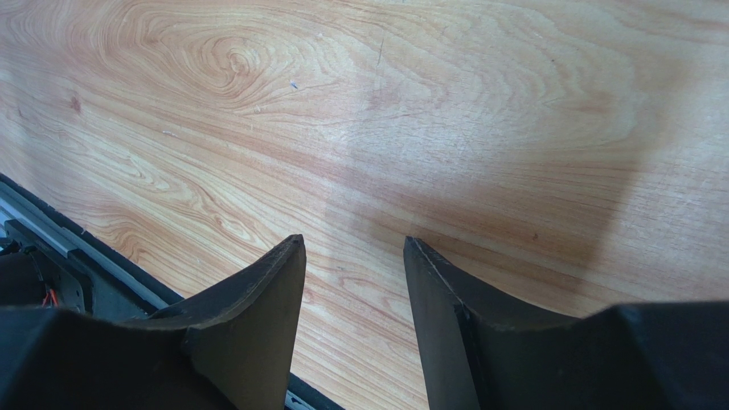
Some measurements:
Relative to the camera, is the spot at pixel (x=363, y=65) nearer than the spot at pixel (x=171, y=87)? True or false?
true
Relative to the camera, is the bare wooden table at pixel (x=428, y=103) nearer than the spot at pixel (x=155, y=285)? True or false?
true
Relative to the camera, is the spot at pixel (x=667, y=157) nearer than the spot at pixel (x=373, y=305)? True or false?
true
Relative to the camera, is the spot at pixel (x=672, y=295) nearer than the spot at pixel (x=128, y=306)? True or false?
true
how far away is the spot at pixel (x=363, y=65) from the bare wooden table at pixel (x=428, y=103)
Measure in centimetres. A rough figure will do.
approx. 3 cm
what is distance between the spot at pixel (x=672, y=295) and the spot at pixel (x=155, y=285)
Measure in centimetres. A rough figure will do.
approx. 32 cm
